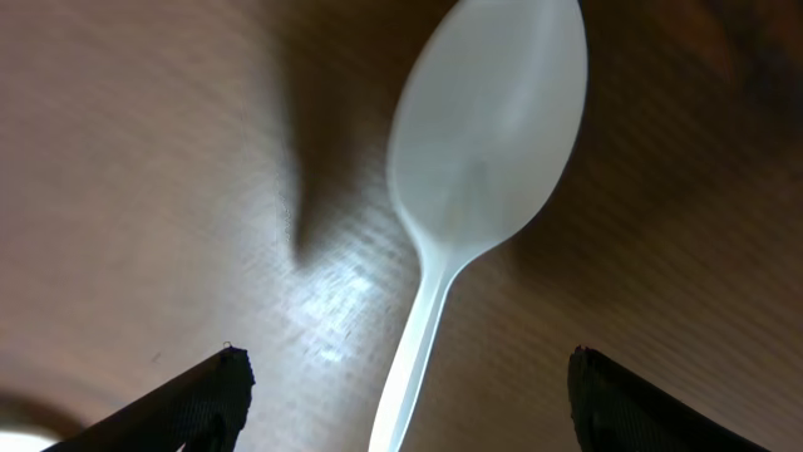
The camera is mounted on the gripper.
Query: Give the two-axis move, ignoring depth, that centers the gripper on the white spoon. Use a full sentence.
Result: Pointing the fingers straight at the white spoon calls for a shift of 2.1 cm right and 5.4 cm up.
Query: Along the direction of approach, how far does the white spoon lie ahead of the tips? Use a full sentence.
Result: Moving straight along its axis, the tool tip reaches the level of the white spoon after 2.7 cm.
